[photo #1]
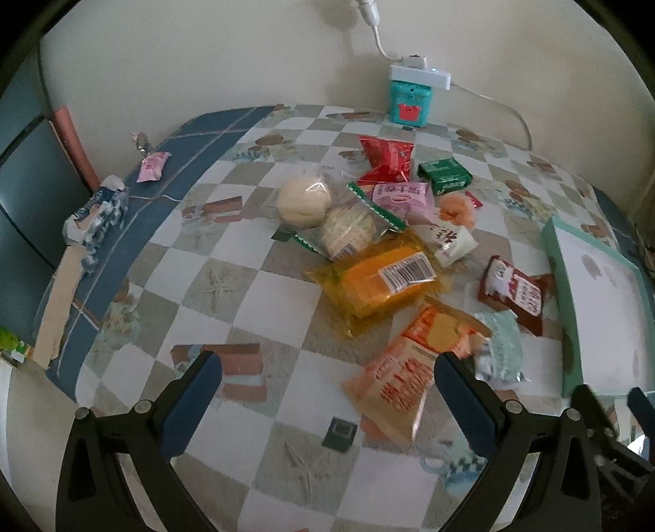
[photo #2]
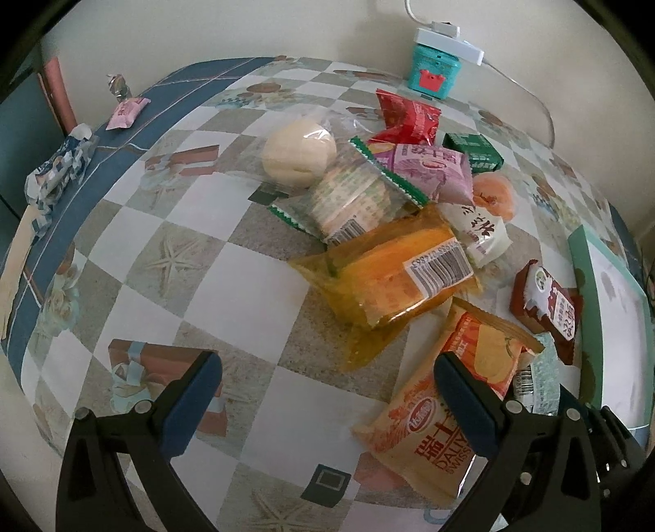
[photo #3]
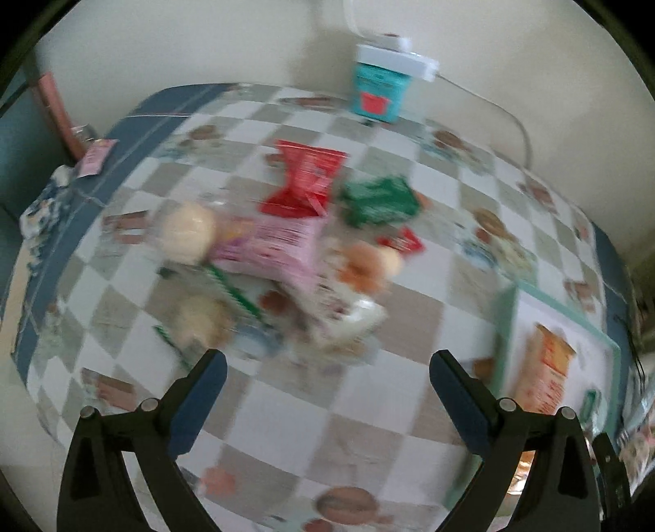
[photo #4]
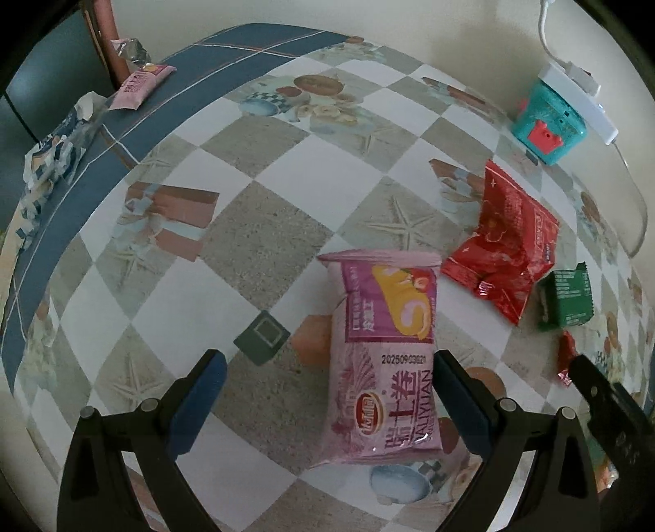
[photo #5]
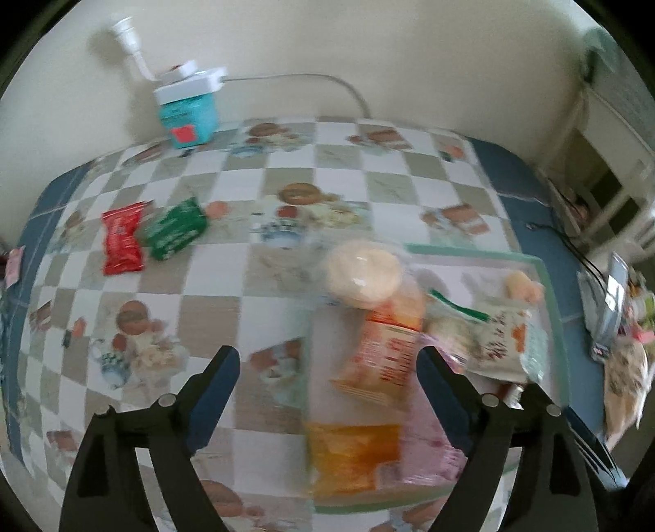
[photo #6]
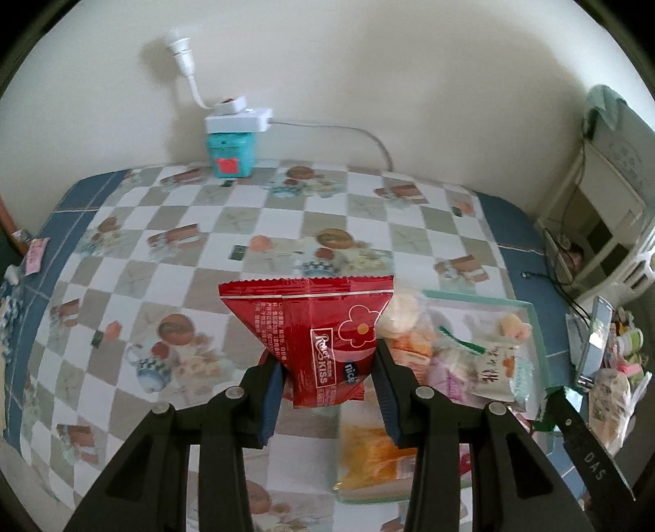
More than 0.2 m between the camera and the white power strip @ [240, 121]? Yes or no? yes
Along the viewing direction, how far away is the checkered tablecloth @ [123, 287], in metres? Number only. 0.276
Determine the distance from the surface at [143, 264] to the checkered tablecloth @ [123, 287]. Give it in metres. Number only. 0.047
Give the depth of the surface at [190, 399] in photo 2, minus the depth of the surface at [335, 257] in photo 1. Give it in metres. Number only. -0.141
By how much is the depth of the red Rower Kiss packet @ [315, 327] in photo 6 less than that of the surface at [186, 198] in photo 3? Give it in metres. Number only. 0.150
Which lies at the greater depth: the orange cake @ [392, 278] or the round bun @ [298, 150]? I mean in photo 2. round bun
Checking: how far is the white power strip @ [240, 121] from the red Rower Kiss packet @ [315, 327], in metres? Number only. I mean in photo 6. 0.387
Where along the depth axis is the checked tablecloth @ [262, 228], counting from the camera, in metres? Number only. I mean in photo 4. 0.143
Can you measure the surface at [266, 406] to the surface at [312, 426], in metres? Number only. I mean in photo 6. 0.176
